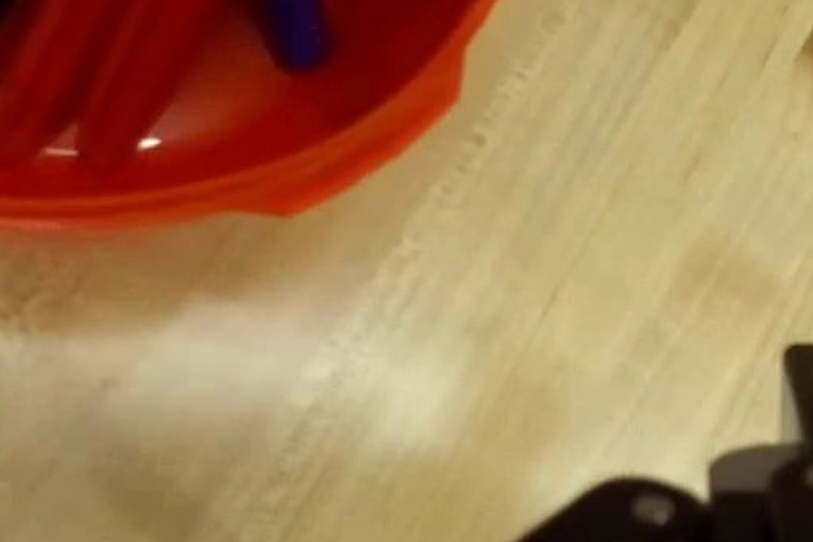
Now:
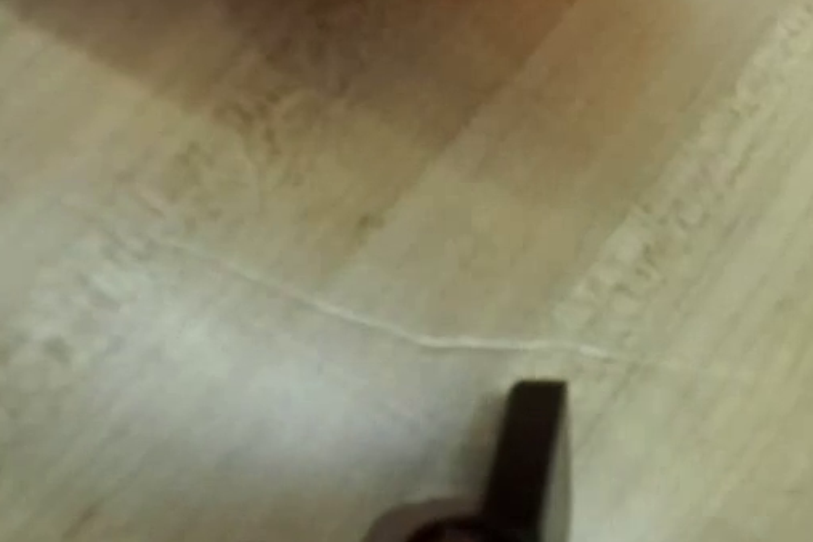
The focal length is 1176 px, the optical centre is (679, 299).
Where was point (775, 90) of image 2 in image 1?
[433, 237]
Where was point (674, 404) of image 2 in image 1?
[363, 491]
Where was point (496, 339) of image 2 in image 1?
[218, 460]
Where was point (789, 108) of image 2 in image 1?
[446, 250]
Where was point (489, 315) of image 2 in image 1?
[211, 442]
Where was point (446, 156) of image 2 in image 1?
[167, 325]
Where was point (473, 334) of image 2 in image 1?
[199, 458]
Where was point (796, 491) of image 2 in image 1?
out of view
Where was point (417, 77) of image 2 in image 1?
[139, 267]
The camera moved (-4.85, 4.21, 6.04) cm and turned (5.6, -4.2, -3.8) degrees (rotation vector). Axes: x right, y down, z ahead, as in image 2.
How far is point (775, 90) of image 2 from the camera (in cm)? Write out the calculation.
Match in image 1: (433, 237)
Lens distortion: small
With the camera's turn undone = (433, 237) rotated by (-5.6, 4.2, 3.8) degrees = (523, 339)
Parallax in x = 523 - 775 = -252 px
Pixels from centre = 523 - 679 = -156 px
Depth = (focal length × move right - pixels from centre × move ahead) / parallax = (1176 × (-4.85) - (-156) × 6.04) / (-252) = (-5703.6 - (-942.24)) / (-252) = -4761.36 / (-252) = 18.9 cm
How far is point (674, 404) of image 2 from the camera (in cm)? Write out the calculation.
Match in image 1: (363, 491)
Lens distortion: small
With the camera's turn undone = (363, 491) rotated by (-5.6, 4.2, 3.8) degrees = (433, 588)
Parallax in x = 433 - 674 = -241 px
Pixels from centre = 433 - 679 = -246 px
Depth = (focal length × move right - pixels from centre × move ahead) / parallax = (1176 × (-4.85) - (-246) × 6.04) / (-241) = (-5703.6 - (-1485.84)) / (-241) = -4217.76 / (-241) = 17.5 cm
